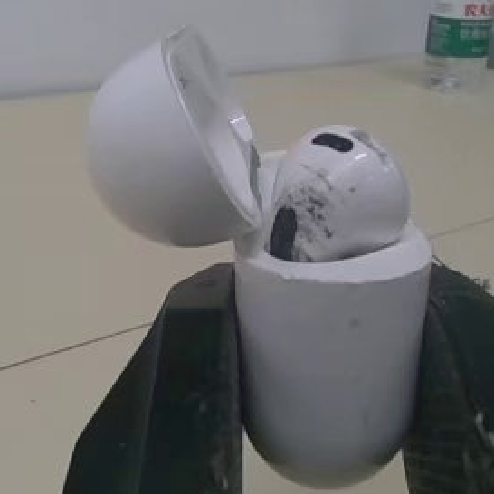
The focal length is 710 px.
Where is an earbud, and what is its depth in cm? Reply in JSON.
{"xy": [339, 189], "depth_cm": 7.1}
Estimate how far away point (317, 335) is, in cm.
7.1
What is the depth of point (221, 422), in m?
0.062
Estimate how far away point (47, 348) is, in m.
0.275
